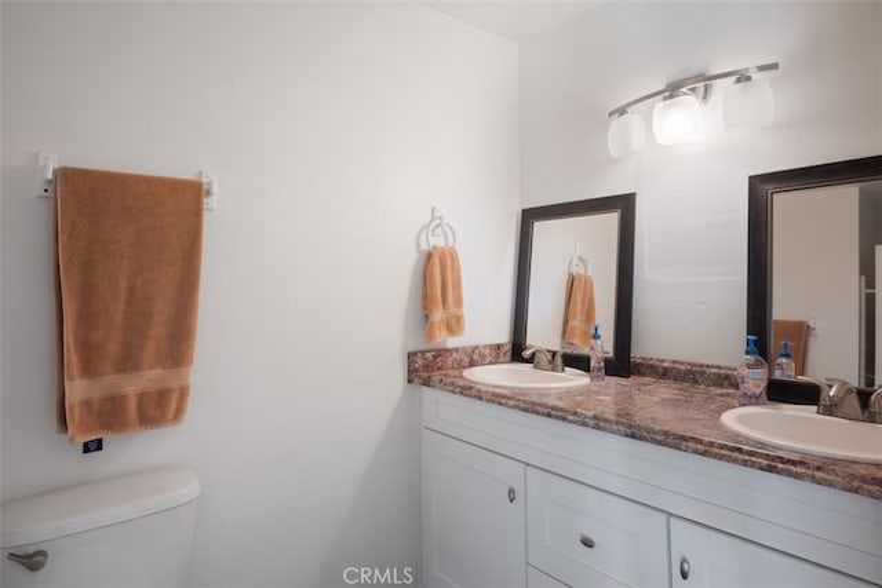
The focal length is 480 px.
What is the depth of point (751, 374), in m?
1.37
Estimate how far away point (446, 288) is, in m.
1.91
